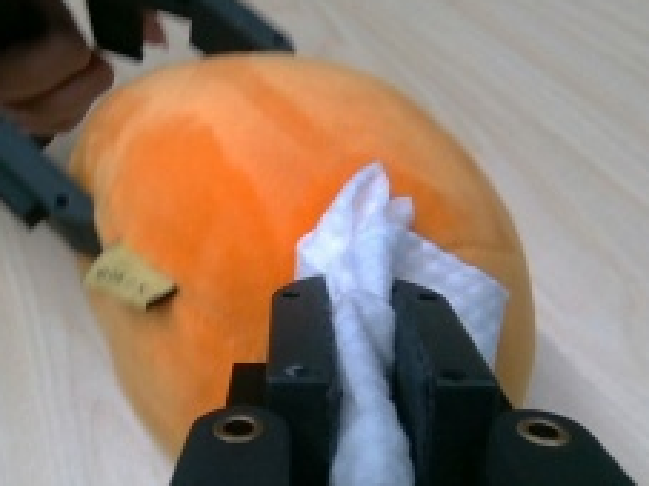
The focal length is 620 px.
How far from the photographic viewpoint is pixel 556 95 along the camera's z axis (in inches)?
11.73

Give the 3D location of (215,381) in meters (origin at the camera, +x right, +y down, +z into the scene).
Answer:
(-0.019, 0.024, 0.107)

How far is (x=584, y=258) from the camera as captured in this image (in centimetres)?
23.6

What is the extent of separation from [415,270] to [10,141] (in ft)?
0.340

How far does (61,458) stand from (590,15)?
1.066 ft

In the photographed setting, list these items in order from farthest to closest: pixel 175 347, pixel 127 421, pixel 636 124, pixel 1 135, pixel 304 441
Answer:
pixel 636 124
pixel 127 421
pixel 1 135
pixel 175 347
pixel 304 441

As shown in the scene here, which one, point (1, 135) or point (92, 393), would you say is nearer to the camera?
point (1, 135)

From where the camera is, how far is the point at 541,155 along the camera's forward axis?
0.273 meters

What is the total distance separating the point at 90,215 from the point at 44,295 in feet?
0.398

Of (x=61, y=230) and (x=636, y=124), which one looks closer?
(x=61, y=230)

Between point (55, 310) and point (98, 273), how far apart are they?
0.385 feet

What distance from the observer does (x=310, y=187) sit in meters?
0.112

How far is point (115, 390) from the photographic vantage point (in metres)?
0.218

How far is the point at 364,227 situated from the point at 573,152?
19.9cm

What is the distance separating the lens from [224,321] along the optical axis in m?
0.109

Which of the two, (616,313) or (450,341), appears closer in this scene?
(450,341)

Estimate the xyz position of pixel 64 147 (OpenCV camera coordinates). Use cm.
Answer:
(-13.2, -4.8, 31.2)

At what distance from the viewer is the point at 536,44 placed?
32.6 cm

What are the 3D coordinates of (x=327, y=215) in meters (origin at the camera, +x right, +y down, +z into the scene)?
(0.000, -0.005, 0.108)

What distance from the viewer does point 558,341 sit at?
21.4 cm

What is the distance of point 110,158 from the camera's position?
0.154 m

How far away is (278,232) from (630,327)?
0.157m

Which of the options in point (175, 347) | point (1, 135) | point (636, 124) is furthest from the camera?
point (636, 124)
